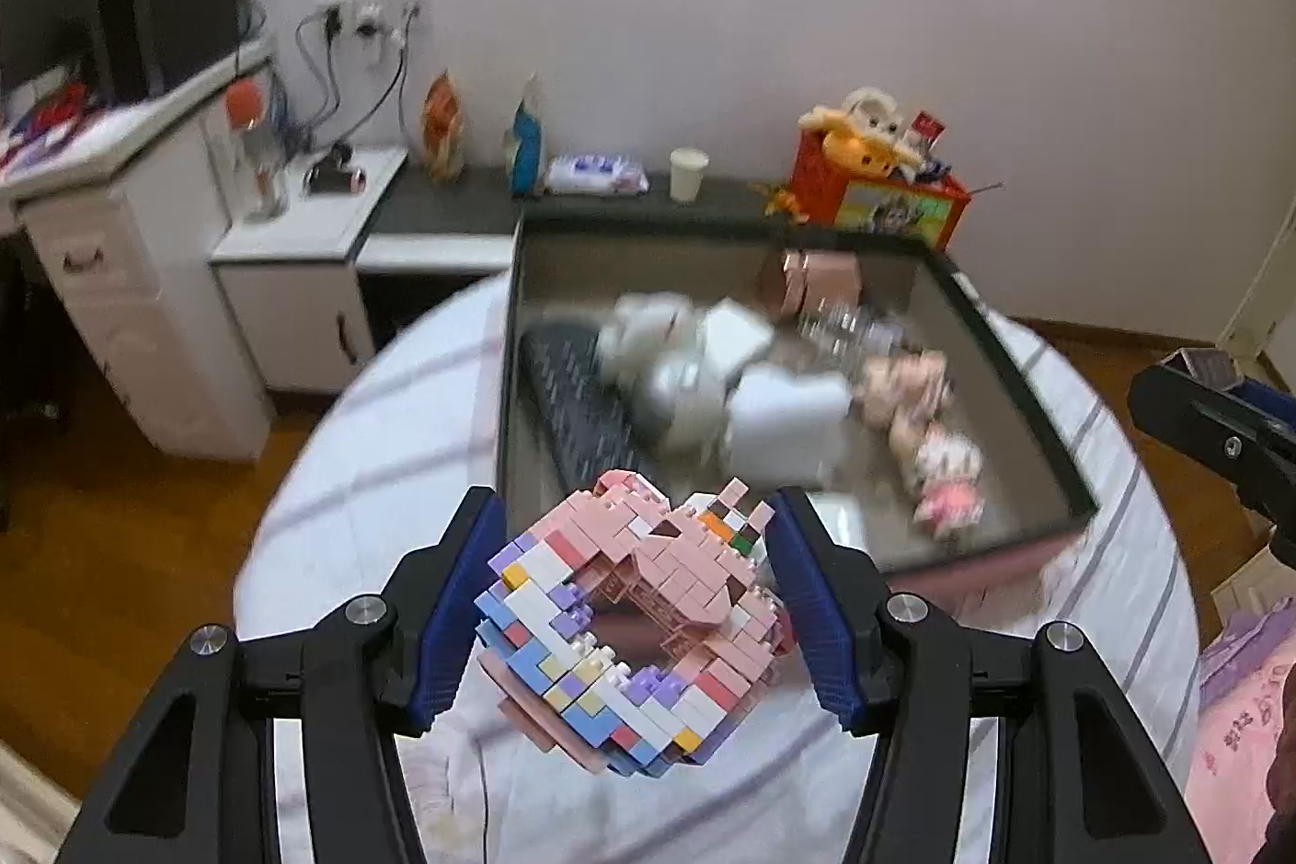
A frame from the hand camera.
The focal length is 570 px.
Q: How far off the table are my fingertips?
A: 11.4 cm
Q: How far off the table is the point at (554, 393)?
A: 1.7 cm
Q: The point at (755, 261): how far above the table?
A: 2.7 cm
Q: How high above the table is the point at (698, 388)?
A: 4.7 cm
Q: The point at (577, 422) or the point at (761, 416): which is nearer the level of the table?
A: the point at (577, 422)
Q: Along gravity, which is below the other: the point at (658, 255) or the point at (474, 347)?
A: the point at (474, 347)
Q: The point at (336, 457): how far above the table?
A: 0.0 cm
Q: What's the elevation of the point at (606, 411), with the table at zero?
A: 1.7 cm
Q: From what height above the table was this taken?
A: 23.0 cm
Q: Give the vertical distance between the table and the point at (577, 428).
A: 1.6 cm
